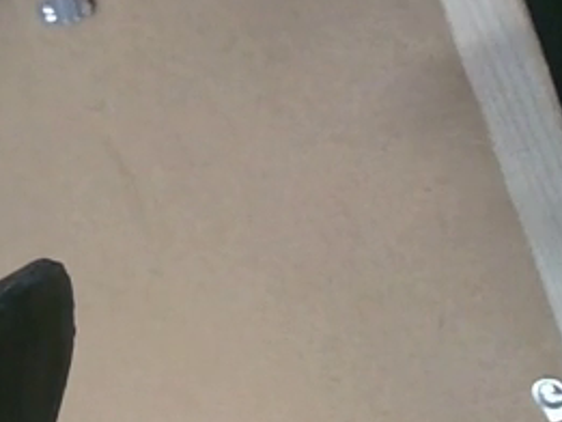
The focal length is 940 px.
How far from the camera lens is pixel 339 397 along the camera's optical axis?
0.24 m

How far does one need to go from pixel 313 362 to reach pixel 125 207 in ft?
0.23

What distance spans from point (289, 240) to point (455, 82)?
0.07m

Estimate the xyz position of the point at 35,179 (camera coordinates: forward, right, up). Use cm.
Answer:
(29.2, -7.4, 1.0)

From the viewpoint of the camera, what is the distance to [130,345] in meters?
0.29

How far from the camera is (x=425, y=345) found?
21.2 centimetres

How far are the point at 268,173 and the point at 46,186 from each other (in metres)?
0.09

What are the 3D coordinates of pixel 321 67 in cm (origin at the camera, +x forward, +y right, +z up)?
(20.0, 0.9, 3.1)

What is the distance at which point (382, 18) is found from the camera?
0.18 m

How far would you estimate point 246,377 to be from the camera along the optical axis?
26.1 cm

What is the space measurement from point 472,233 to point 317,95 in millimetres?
45

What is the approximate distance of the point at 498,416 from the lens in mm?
206

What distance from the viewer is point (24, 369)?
13.0 cm

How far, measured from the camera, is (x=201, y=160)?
23.8 centimetres

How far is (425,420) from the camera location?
0.22 m

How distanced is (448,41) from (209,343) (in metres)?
0.12

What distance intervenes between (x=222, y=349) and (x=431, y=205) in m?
0.09

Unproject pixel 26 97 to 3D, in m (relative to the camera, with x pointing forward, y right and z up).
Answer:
(0.277, -0.073, 0.033)
